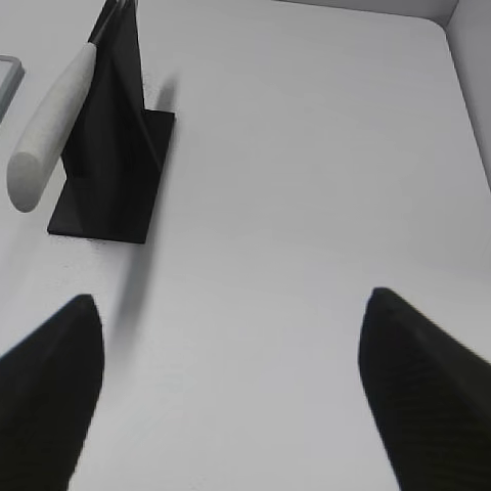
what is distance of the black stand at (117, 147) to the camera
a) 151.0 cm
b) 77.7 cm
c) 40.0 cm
c

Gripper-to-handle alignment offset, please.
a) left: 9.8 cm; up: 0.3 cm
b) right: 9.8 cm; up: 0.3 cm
a

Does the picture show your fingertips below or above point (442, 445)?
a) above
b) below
a

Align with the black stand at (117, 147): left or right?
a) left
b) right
a

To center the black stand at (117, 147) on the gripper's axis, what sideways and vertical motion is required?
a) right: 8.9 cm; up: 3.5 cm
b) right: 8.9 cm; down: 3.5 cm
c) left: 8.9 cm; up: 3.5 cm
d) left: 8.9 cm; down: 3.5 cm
d

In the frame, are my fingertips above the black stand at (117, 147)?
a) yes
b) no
b

